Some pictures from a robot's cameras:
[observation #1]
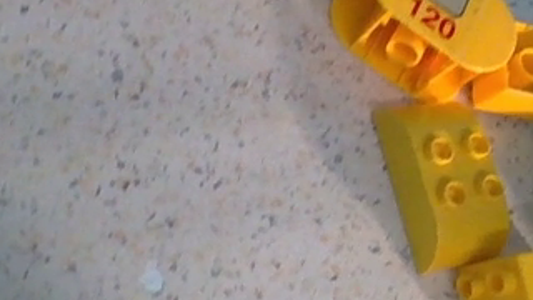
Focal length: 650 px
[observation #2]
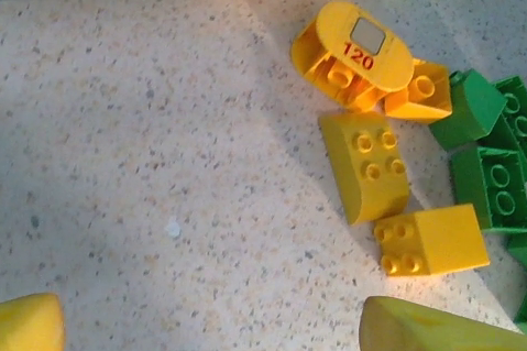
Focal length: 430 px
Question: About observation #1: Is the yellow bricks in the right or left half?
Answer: right

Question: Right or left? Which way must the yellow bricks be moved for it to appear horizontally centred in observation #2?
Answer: left

